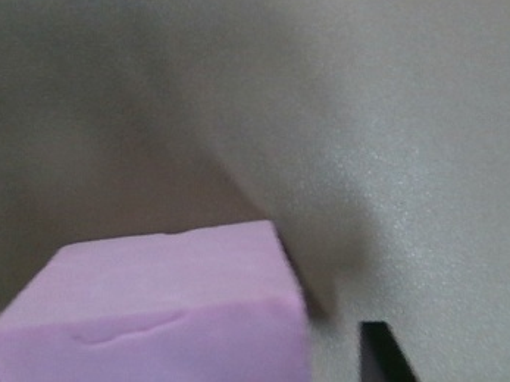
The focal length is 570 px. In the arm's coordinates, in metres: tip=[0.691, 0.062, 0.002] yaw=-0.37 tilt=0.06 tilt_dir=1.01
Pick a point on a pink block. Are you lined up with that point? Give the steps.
Pink block: pixel (162, 360)
Going straight down, the gripper lands at: (207, 334)
Error right in the picture ≈ -0.005 m
Error up in the picture ≈ 0.021 m (as if seen from straight overhead; perspective puts the point's pixel below the landing spot)
Picture right, in the arm's axes = (cos(yaw), sin(yaw)) = (cos(-0.37), sin(-0.37)) = (0.932, -0.362)
Picture up, in the arm's axes = (-sin(yaw), cos(yaw)) = (0.362, 0.932)
Move = error right × picture right + error up × picture up = -0.005 × (0.932, -0.362) + 0.021 × (0.362, 0.932) = (0.003, 0.021) m
Goal = tip + move = (0.691, 0.062) + (0.003, 0.021) = (0.694, 0.083) m
Length of the move = √(0.003² + 0.021²) = 0.021 m
Lined up (within 0.02 m)? 0.021 ≥ 0.02, so no
